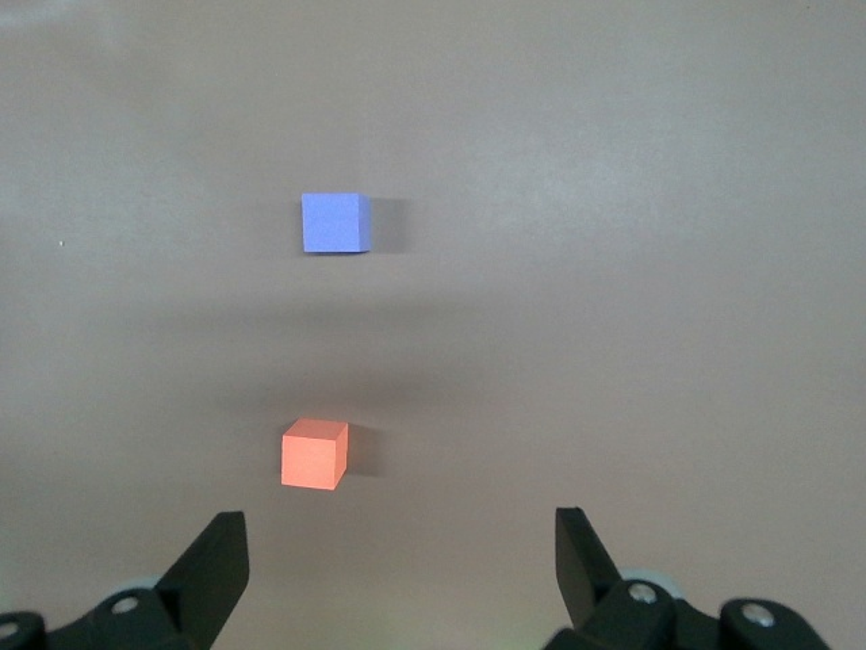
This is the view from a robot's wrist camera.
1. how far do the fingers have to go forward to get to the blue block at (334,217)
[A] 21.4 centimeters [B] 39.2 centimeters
B
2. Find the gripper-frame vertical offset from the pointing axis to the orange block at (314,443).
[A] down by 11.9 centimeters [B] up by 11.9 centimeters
A
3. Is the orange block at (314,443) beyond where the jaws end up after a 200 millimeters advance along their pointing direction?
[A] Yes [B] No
A
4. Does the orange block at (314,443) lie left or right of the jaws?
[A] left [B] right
A
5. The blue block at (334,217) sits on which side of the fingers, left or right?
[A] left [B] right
A
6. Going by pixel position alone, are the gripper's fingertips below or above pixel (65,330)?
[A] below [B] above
A
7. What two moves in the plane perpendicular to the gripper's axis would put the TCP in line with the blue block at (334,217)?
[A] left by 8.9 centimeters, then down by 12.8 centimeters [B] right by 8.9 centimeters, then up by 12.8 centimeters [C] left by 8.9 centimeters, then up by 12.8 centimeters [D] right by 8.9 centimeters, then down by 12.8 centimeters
C
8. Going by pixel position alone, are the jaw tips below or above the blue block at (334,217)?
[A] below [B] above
A
